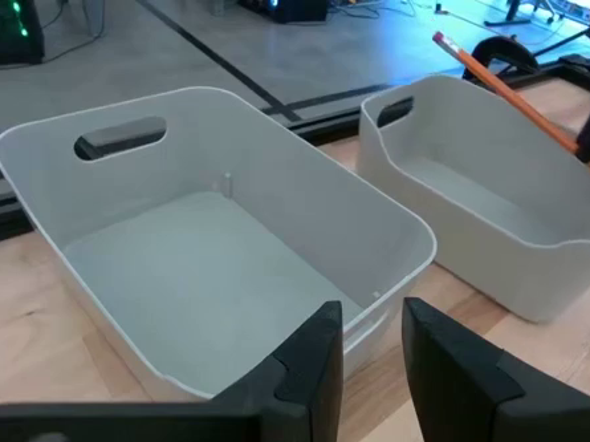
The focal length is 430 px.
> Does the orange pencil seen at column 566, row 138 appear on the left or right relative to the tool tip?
right
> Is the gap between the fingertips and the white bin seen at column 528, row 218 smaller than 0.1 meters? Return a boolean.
false
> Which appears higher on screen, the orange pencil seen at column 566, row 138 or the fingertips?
the orange pencil seen at column 566, row 138
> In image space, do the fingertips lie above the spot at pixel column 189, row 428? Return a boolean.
true
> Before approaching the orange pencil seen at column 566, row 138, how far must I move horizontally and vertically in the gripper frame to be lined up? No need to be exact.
right by 0.16 meters / up by 0.02 meters
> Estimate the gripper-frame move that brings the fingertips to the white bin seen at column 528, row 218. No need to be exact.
right by 0.16 meters / down by 0.05 meters / forward by 0.26 meters
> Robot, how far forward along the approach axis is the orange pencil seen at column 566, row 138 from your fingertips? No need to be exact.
0.21 meters
